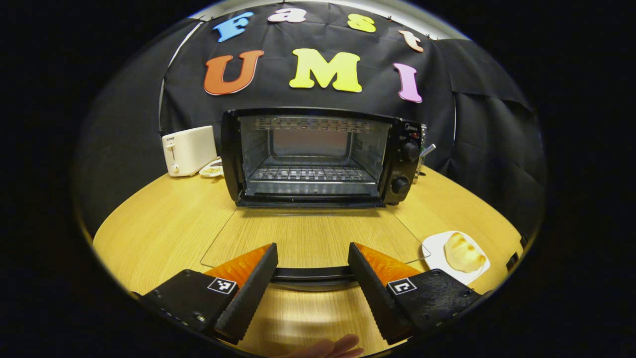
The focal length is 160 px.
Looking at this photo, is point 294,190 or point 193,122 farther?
point 193,122

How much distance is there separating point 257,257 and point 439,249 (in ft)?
0.78

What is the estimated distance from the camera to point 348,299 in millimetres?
118

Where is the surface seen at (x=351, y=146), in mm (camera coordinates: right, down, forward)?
(99, -114, 428)

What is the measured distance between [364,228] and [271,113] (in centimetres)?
23.4

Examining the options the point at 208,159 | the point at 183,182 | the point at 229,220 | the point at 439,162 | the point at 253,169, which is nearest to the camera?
the point at 229,220

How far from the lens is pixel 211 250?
0.535 feet

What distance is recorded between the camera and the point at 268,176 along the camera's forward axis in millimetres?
287

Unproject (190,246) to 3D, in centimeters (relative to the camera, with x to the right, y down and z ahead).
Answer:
(-18.4, 10.6, 15.9)

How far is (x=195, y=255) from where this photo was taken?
0.15m

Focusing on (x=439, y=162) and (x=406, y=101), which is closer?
(x=406, y=101)

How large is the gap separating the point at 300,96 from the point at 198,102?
48.2cm

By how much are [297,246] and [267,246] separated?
65 millimetres

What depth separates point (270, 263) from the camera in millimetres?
115

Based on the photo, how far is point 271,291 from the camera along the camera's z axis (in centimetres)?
12.4

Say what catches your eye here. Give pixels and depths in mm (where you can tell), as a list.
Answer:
- table (164,223)
- croissant (464,252)
- plate (437,248): 161 mm
- toaster (189,150): 333 mm
- handle (312,273): 129 mm
- oven (318,157)

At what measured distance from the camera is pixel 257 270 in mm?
92

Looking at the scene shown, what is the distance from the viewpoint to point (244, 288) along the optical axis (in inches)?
2.65
